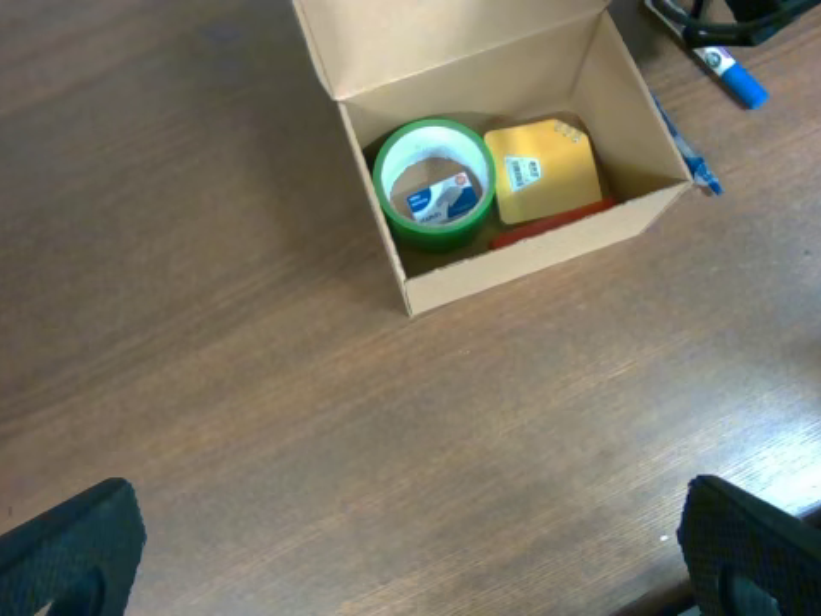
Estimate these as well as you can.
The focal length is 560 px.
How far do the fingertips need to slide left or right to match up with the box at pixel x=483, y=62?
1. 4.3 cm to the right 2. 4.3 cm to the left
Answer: 1.
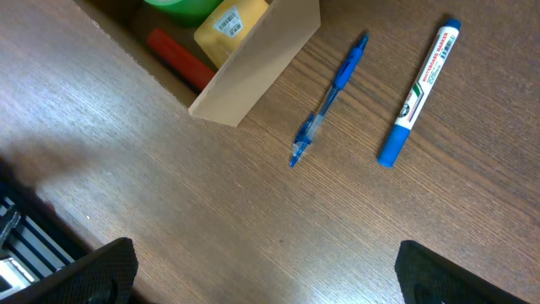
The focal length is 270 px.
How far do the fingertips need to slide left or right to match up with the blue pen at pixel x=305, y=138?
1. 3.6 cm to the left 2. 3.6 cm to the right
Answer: 2.
